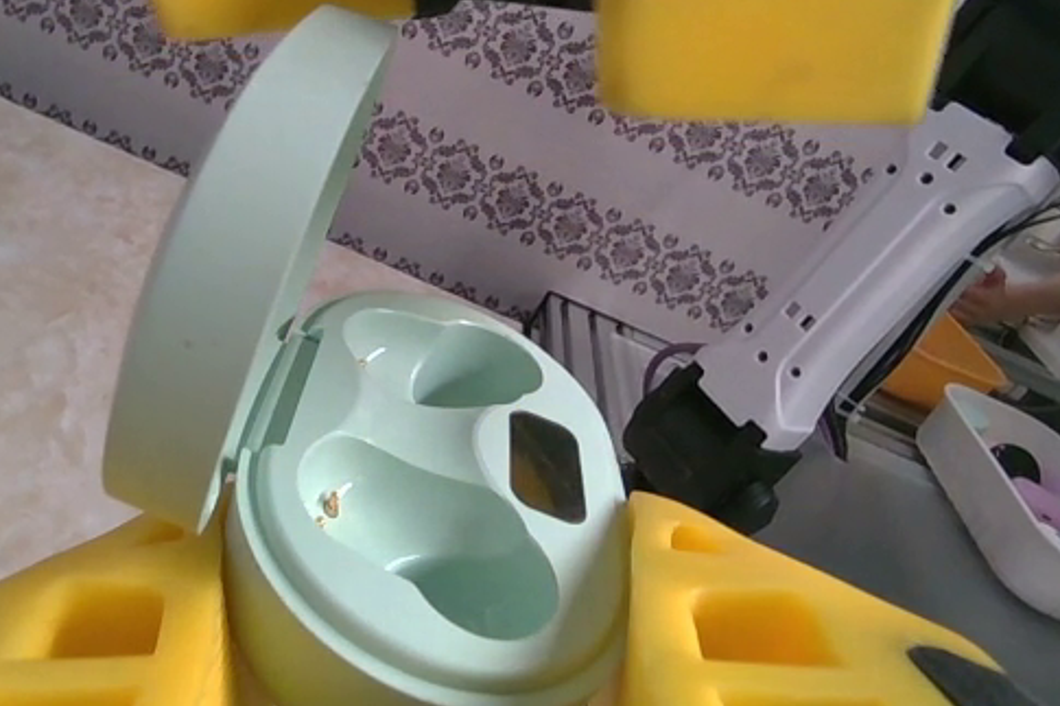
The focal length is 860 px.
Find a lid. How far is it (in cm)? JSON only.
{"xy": [245, 234], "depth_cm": 6.9}
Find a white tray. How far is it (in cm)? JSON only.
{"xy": [1032, 562], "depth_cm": 69.7}
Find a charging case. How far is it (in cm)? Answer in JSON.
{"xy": [425, 558], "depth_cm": 7.9}
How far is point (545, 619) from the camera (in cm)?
7.2
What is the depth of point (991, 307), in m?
1.207
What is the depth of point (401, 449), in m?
0.082
